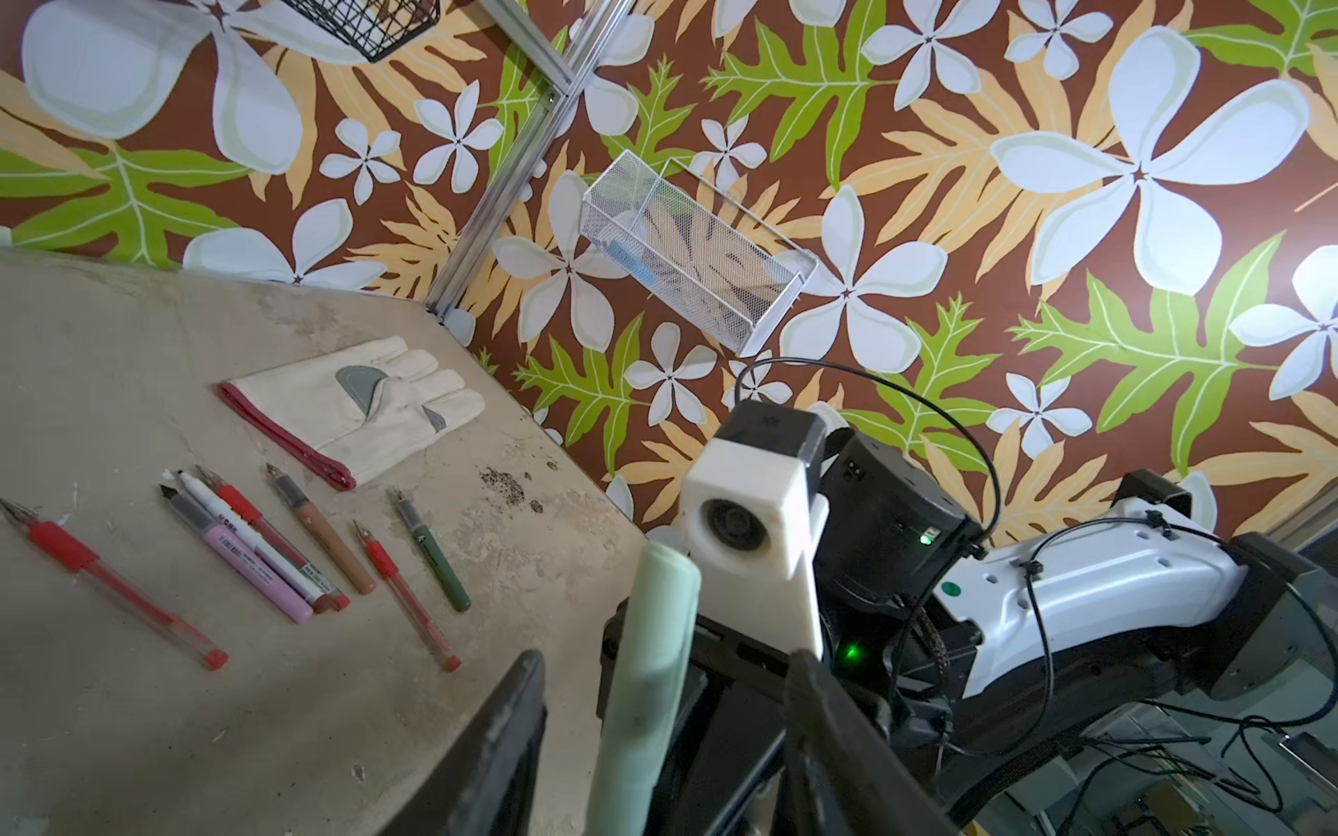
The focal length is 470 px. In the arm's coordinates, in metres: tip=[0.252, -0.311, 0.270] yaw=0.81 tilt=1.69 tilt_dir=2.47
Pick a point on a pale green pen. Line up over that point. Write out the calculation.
Pale green pen: pixel (657, 622)
Going straight down, the gripper lands at: (662, 684)
Error right in the picture: about -0.009 m
Error up in the picture: about 0.001 m
Picture right, in the arm's axes = (cos(yaw), sin(yaw)) = (cos(0.81), sin(0.81)) = (0.689, 0.724)
Picture up, in the arm's axes = (-sin(yaw), cos(yaw)) = (-0.724, 0.689)
Move = error right * picture right + error up * picture up = -0.009 * (0.689, 0.724) + 0.001 * (-0.724, 0.689) = (-0.007, -0.006) m
New position = tip + move = (0.252, -0.311) + (-0.007, -0.006) = (0.245, -0.317) m
Distance to move = sqrt((-0.007)^2 + (-0.006)^2) = 0.009 m
Lined up before the move (within 0.02 m)? 0.009 < 0.02, so yes
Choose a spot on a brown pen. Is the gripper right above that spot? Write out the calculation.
Brown pen: pixel (304, 509)
Going straight down, the gripper lands at: (662, 684)
Error right in the picture: about -0.150 m
Error up in the picture: about 0.241 m
Picture right, in the arm's axes = (cos(yaw), sin(yaw)) = (cos(0.81), sin(0.81)) = (0.689, 0.724)
Picture up, in the arm's axes = (-sin(yaw), cos(yaw)) = (-0.724, 0.689)
Move = error right * picture right + error up * picture up = -0.150 * (0.689, 0.724) + 0.241 * (-0.724, 0.689) = (-0.278, 0.057) m
New position = tip + move = (0.252, -0.311) + (-0.278, 0.057) = (-0.026, -0.254) m
Distance to move = sqrt((-0.278)^2 + 0.057^2) = 0.284 m
Lined up (within 0.02 m)? 0.284 >= 0.02, so no
